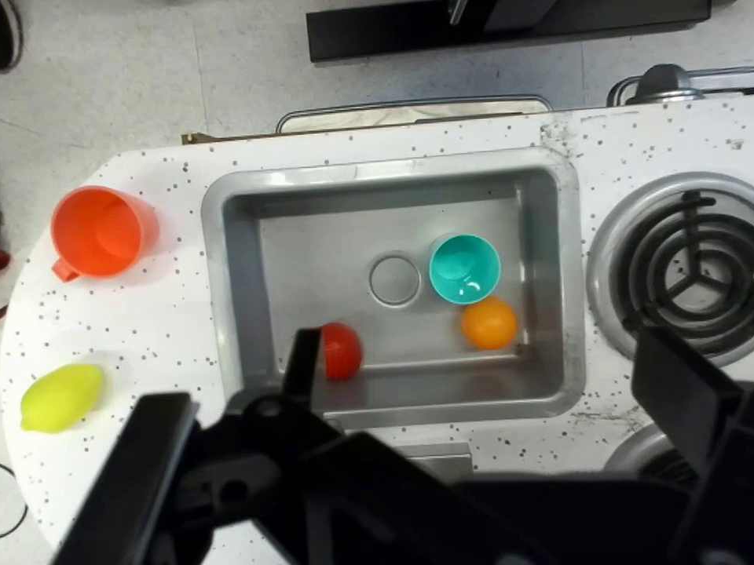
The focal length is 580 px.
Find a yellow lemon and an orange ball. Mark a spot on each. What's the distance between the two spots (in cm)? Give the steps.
Yellow lemon: at (60, 399), depth ≈ 38.2 cm
Orange ball: at (490, 322), depth ≈ 41.9 cm
Difference in the image plane ≈ 29.6 cm
Depth difference = 41.9 - 38.2 = 3.7 cm
Distance = √(difference in the image plane² + depth difference²) = √(29.6² + 3.7²) = 29.8 cm
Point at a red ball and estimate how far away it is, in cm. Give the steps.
Position in the image: (341, 351)
Edge pixels: (339, 323), (344, 380)
Apparent size = √((344 - 339)² + (380 - 323)²) = 57 px
Actual size ≈ 4.4 cm
Distance from the camera = focal length · actual size / apparent size = 580 · 4.4 / 57 = 44.8 cm
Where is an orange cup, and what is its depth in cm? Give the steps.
Position in the image: (93, 234)
Edge pixels: (102, 186), (107, 278)
Apparent size = √((107 - 102)² + (278 - 186)²) = 92 px
Actual size ≈ 5.8 cm
Distance from the camera = focal length · actual size / apparent size = 580 · 5.8 / 92 = 36.6 cm
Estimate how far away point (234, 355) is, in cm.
39.9
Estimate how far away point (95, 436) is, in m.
0.42
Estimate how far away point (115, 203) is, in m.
0.38
